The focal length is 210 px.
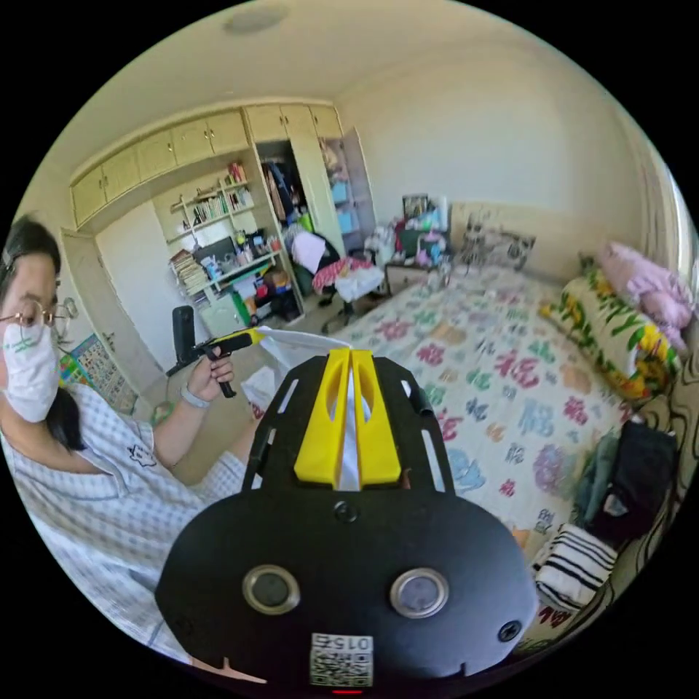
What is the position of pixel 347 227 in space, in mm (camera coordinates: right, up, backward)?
(-48, 1810, -2572)

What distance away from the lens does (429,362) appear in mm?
820

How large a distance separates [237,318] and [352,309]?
4.241 feet

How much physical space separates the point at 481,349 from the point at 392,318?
0.54 metres

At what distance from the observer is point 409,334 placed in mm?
1004

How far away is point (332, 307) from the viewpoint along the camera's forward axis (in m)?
2.53

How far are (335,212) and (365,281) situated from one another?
1.40 metres

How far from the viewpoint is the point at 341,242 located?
245.0 cm

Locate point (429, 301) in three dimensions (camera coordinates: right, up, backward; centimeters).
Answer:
(50.9, 36.0, -125.7)

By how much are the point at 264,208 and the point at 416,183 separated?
67.00 inches

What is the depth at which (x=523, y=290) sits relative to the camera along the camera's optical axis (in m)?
1.11

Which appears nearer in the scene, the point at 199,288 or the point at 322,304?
the point at 199,288

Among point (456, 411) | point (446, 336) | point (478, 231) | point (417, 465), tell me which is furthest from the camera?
point (478, 231)

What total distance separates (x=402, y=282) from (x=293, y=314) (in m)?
1.33

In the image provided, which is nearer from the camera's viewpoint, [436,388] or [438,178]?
[436,388]

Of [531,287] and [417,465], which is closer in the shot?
[417,465]

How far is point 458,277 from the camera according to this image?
136.5 cm

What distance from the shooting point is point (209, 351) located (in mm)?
322

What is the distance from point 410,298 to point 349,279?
521 millimetres

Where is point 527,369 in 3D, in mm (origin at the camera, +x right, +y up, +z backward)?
(712, -53, -648)

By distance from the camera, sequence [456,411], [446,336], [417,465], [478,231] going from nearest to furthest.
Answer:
[417,465], [456,411], [446,336], [478,231]

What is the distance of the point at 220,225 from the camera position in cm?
188.0

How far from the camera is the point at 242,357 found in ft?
6.94
